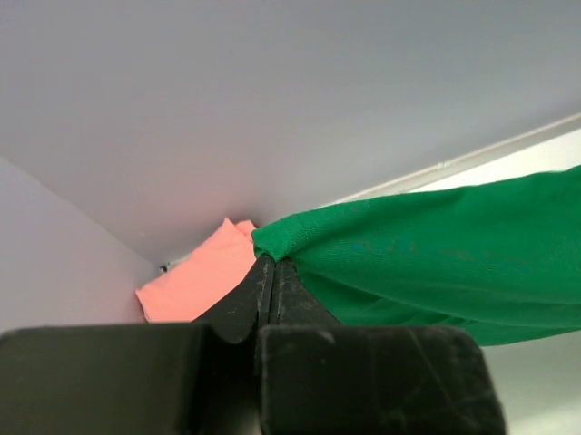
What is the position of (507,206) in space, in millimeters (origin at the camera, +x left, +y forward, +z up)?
(-107, 177, 8)

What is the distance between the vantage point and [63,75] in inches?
17.04

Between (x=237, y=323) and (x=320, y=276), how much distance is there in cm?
8.8

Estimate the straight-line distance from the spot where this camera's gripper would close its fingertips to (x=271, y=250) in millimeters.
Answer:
10

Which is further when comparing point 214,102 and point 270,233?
point 214,102

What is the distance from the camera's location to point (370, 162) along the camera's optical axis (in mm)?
659

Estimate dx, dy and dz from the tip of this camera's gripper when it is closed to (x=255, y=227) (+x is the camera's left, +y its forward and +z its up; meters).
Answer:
(0.066, 0.535, 0.008)

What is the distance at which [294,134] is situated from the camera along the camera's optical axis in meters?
0.574

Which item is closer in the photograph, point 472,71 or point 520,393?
point 520,393

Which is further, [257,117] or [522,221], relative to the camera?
[257,117]

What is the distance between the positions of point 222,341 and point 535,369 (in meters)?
0.571

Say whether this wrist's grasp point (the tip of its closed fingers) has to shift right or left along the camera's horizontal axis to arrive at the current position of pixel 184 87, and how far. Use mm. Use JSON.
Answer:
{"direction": "left", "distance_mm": 140}

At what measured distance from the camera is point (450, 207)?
0.170m

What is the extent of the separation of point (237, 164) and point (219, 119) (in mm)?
93

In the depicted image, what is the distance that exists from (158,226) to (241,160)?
0.217 meters

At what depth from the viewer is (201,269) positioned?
0.641 metres

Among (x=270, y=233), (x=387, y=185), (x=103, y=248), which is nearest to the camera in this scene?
(x=270, y=233)

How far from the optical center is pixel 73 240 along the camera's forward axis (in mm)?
562

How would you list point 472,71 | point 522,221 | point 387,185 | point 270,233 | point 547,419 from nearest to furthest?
point 270,233 < point 522,221 < point 547,419 < point 472,71 < point 387,185

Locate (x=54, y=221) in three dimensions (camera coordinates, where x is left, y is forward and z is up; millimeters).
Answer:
(366, 540, 2)

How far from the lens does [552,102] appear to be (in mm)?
637

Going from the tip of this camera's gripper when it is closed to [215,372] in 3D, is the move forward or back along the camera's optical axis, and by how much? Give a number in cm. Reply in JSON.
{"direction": "back", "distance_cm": 10.3}

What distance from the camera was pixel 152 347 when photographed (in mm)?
33

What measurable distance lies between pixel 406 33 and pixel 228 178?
35.0 centimetres

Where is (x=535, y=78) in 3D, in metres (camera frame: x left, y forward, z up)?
(-0.404, 0.586, 0.241)

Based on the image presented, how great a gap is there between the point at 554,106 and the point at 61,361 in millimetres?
822

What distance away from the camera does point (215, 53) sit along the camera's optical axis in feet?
1.478
